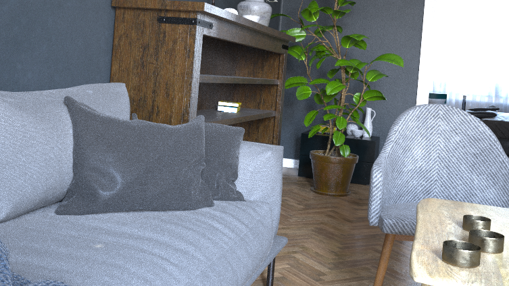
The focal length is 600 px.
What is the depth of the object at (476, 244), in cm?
128.5
